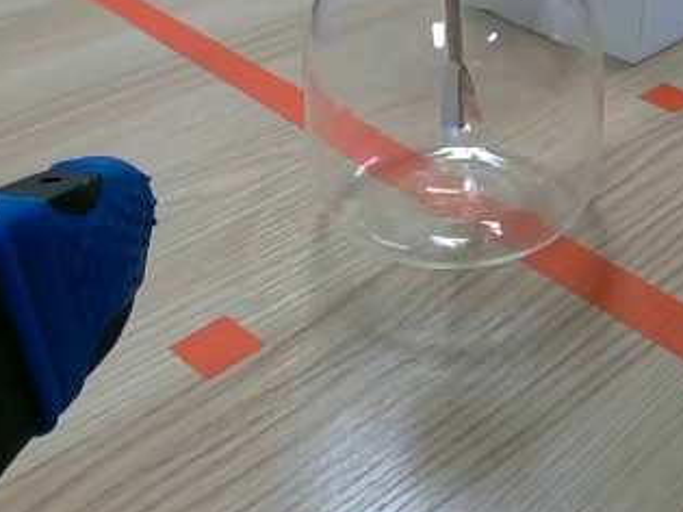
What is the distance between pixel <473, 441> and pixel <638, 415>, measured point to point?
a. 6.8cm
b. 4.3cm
b.
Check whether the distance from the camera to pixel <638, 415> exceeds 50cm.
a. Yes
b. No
b.
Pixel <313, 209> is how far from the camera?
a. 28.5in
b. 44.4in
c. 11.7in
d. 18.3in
c.
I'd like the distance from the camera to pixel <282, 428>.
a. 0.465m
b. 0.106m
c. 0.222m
c.
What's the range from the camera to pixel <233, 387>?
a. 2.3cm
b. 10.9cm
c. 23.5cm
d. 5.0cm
c.
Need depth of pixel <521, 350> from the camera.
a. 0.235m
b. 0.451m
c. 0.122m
a.
